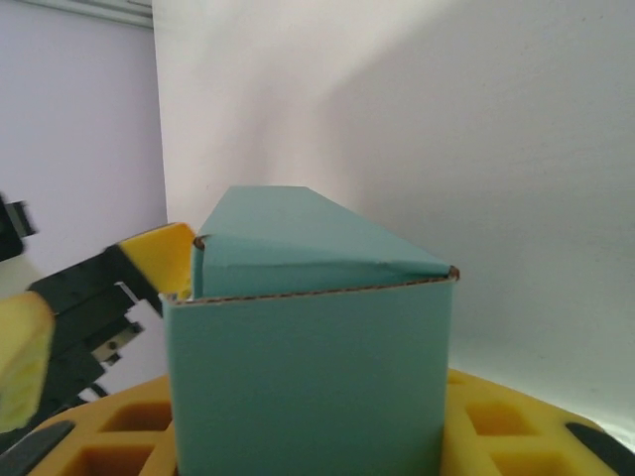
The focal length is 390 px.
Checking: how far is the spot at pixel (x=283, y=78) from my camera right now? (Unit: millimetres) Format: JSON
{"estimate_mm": 285}
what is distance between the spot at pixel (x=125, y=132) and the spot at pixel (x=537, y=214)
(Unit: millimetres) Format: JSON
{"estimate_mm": 690}
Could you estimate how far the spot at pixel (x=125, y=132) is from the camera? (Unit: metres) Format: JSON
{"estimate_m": 0.662}
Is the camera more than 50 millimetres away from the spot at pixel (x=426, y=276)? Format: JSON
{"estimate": true}
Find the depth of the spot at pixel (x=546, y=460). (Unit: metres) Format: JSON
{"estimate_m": 0.059}
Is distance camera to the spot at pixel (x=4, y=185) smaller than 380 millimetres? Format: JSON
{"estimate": false}
